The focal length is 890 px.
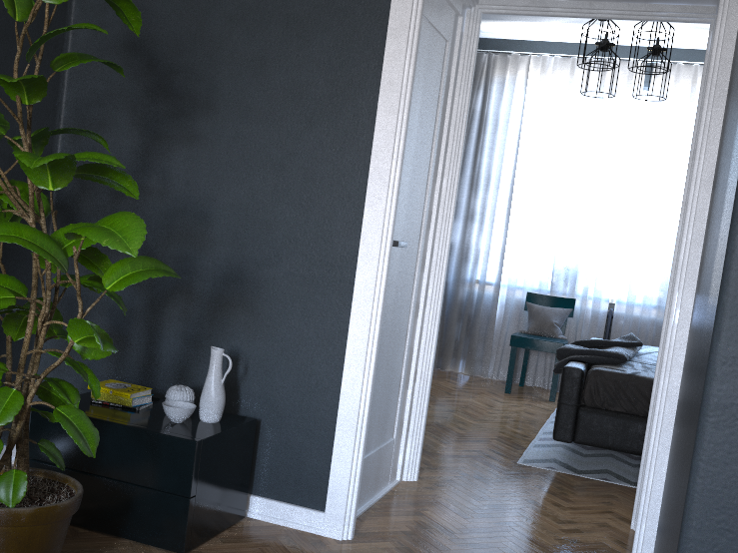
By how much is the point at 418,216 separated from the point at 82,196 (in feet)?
4.60

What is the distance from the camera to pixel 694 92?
7.11 metres

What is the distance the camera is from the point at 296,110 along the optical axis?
3293 millimetres

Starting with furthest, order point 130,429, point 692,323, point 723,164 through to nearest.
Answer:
point 130,429, point 692,323, point 723,164

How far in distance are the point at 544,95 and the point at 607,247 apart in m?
1.38

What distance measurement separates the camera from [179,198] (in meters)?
3.45

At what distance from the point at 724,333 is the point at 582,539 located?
206cm

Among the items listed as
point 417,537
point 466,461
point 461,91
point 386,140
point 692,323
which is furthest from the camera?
point 466,461

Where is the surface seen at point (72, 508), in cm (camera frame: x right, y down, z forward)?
(-81, 63, 239)

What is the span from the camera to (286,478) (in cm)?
332

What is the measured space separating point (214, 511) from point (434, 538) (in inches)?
34.6

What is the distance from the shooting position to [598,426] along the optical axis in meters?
4.65

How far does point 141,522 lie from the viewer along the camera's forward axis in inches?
114

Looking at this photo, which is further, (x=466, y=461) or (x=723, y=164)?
(x=466, y=461)

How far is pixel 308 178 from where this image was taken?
328cm

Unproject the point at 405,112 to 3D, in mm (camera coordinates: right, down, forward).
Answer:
(130, -581, 3153)

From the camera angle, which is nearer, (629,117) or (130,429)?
(130,429)

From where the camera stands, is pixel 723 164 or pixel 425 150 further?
pixel 425 150

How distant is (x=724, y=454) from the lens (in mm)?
1787

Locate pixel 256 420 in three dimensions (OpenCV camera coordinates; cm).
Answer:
(-42, 54, 327)

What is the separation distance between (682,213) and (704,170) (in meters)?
0.98

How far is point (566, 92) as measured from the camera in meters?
7.45

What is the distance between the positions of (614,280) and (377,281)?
5041 mm
